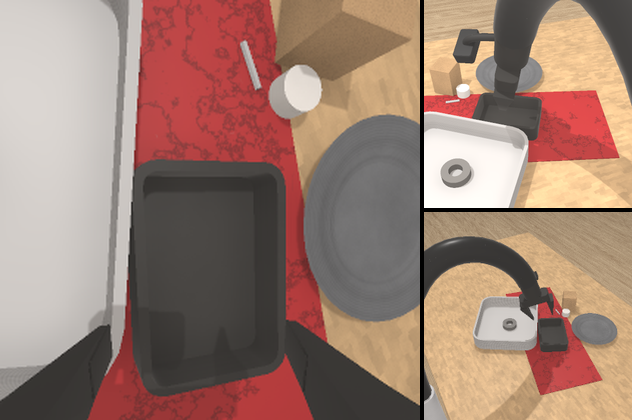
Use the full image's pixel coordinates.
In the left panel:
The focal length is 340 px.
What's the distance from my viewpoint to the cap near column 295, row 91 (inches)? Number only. 11.7
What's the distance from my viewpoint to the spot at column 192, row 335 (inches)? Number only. 11.2
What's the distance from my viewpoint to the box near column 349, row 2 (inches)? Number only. 9.5
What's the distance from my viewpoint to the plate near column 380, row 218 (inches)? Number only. 14.1
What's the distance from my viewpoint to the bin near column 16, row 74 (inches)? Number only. 9.7
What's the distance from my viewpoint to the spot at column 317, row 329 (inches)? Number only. 13.1
